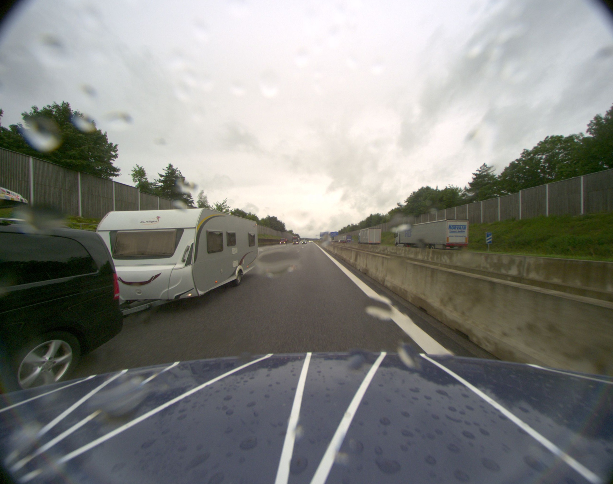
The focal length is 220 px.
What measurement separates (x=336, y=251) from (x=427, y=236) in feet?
53.0

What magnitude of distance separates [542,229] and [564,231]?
423 cm

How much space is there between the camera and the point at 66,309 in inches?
98.9

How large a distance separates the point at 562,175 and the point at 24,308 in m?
54.8

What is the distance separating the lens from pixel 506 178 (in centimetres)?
4086

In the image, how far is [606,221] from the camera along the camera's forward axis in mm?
22857

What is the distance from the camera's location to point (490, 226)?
3895 centimetres

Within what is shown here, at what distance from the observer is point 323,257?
20277 mm

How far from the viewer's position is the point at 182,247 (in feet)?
16.4

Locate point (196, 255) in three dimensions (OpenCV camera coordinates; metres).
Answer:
(-2.48, 0.31, 4.97)

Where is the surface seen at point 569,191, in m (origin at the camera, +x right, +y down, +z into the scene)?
(34.45, -6.61, 28.44)

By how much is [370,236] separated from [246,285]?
39050 millimetres

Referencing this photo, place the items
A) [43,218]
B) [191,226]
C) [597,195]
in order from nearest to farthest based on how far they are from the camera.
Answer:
[43,218] < [191,226] < [597,195]

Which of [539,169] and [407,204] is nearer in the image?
[539,169]

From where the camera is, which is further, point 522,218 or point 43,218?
point 522,218

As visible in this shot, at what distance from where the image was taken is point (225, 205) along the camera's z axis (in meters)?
65.9

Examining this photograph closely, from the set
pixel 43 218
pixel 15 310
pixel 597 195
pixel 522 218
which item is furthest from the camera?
pixel 522 218

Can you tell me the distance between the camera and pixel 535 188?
3282 cm

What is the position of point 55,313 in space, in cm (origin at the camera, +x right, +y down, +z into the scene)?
(-268, 77, 239)

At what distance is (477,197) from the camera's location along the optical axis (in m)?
50.2

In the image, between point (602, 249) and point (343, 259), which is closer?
point (343, 259)

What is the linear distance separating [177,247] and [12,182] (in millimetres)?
25744

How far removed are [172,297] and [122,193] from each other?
32972mm
